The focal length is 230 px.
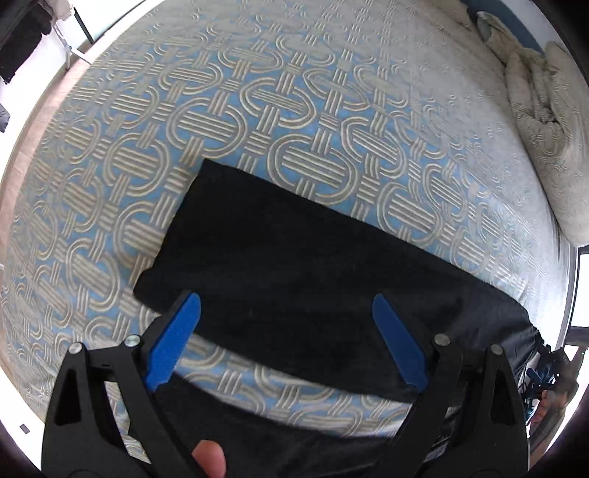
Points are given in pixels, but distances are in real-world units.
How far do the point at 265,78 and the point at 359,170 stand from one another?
0.459 feet

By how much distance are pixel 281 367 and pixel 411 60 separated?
1.503ft

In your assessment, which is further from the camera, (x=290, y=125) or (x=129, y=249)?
(x=290, y=125)

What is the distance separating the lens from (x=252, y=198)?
18.8 cm

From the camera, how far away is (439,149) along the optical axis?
225mm

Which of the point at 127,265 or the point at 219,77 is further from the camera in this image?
the point at 219,77

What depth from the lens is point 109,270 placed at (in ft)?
0.518

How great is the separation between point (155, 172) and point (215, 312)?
5.22 inches

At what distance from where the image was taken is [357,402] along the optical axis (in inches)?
6.86

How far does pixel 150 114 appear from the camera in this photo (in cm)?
17.9

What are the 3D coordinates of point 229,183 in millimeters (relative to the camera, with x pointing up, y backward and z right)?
(44, -186, -48)

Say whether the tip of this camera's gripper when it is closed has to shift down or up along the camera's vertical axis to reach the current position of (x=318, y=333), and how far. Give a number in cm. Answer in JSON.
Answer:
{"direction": "down", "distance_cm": 4.8}

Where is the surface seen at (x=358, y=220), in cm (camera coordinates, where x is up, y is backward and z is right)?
(1.3, -19.9, 6.5)

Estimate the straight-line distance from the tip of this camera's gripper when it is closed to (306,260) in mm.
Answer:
55

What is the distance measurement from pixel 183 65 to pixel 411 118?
0.283 meters

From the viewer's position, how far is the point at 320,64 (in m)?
0.214

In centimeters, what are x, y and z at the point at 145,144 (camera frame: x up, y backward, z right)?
(8.7, -17.5, -13.6)

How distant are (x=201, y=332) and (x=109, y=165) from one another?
18.4 cm

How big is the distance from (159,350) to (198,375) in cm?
12.5

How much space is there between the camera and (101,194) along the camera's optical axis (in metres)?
0.164

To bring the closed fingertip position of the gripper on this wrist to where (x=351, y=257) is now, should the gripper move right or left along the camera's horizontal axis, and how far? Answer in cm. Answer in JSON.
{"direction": "right", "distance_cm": 5.6}

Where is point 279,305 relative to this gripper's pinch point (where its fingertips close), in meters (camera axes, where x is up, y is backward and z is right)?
(-0.021, -0.043, -0.005)

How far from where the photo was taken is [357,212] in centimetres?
19.9

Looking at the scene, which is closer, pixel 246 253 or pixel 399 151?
pixel 246 253

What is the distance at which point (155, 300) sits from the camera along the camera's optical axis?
16.2 cm
